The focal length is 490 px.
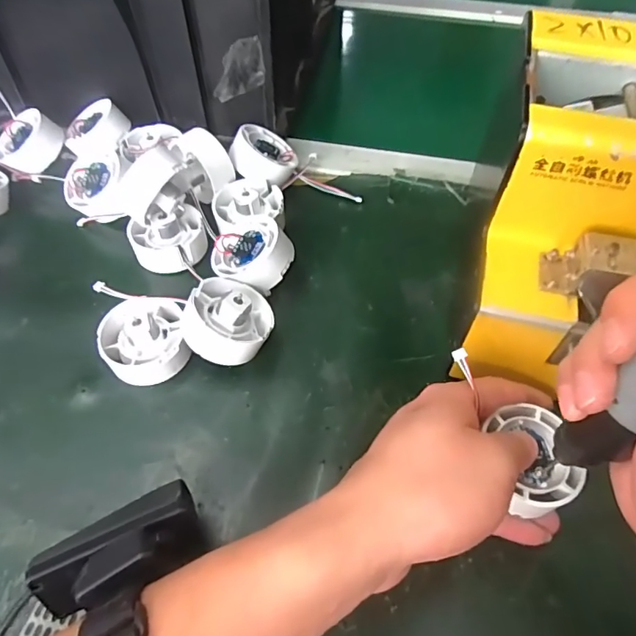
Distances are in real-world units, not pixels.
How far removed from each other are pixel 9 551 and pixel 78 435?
0.067m

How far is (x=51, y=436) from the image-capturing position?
0.970 ft

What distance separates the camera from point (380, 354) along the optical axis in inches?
12.71

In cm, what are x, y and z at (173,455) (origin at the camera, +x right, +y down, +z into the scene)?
(-8.4, 8.1, 28.9)

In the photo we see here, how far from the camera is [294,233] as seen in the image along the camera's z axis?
0.398 metres

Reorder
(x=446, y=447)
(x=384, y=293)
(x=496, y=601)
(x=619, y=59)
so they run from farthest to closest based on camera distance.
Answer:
(x=384, y=293) > (x=619, y=59) > (x=496, y=601) > (x=446, y=447)

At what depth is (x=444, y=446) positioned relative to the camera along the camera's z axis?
20.1 centimetres

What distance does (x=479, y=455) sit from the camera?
7.81 inches

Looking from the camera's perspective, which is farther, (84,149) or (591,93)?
(84,149)

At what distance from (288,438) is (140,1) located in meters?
0.335

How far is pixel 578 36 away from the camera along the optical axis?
0.906ft

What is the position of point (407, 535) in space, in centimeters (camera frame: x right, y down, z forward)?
(3.4, 8.1, 18.5)

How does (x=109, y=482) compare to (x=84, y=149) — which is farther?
(x=84, y=149)

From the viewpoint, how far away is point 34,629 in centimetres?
23.8

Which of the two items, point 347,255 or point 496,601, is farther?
point 347,255

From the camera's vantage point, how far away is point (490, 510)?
0.190 meters

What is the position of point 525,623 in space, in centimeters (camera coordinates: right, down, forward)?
(10.0, 14.8, 23.8)

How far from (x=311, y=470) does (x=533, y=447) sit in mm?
117

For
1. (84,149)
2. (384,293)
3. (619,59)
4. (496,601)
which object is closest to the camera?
(496,601)

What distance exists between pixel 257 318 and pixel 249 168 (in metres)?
0.137

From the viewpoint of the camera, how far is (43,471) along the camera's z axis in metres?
0.282

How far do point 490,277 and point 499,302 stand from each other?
16mm

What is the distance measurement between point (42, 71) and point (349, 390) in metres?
0.390
